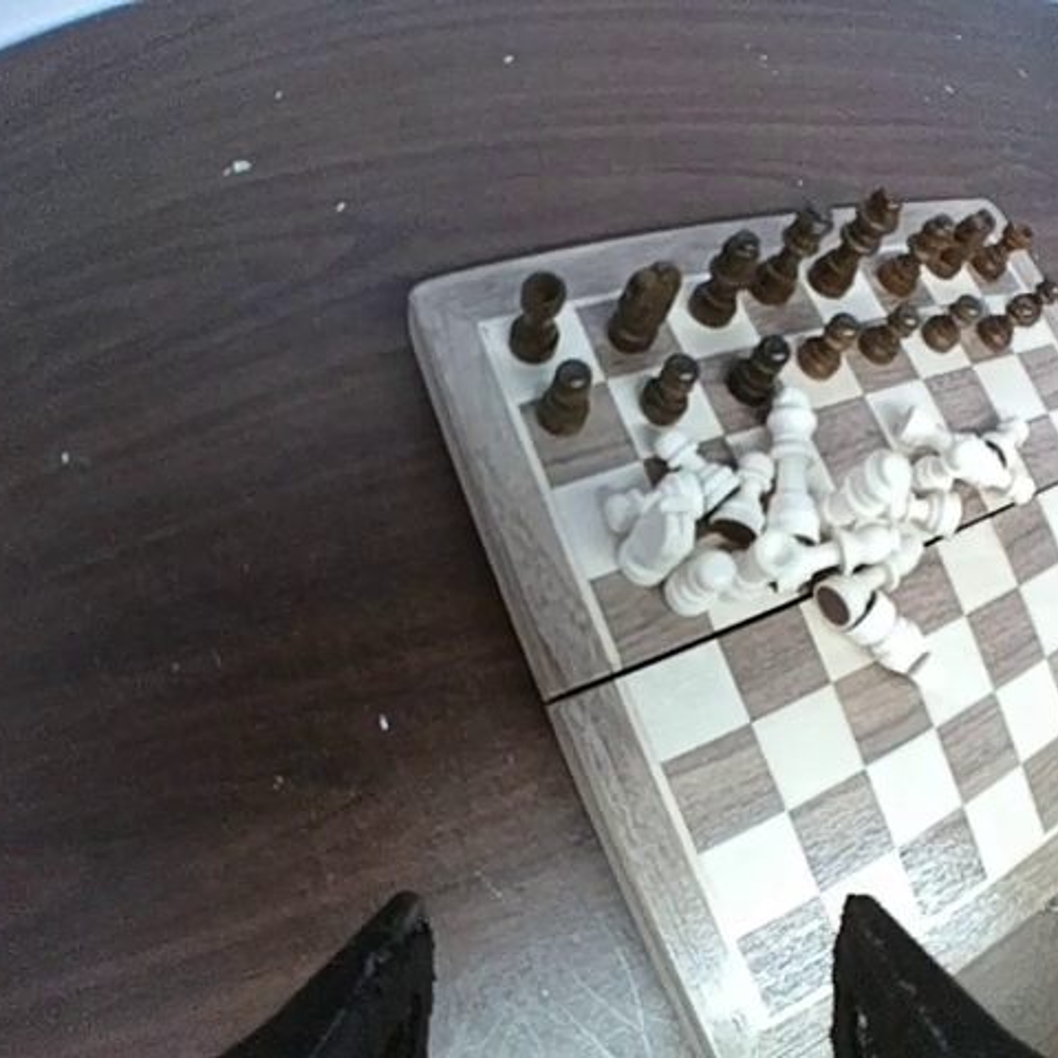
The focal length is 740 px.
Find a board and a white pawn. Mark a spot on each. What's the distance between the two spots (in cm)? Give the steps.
Board: pixel (591, 627), depth ≈ 21.4 cm
White pawn: pixel (699, 583), depth ≈ 21.7 cm
Difference across the image ≈ 3.4 cm
Depth difference = 21.7 − 21.4 = 0.3 cm
Distance = √(difference across the image² + depth difference²) = √(3.4² + 0.3²) = 3.4 cm
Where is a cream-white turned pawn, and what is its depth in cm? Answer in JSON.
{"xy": [792, 419], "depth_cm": 23.4}
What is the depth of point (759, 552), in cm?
21.5
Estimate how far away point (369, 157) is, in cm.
27.2
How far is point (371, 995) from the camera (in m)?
0.070
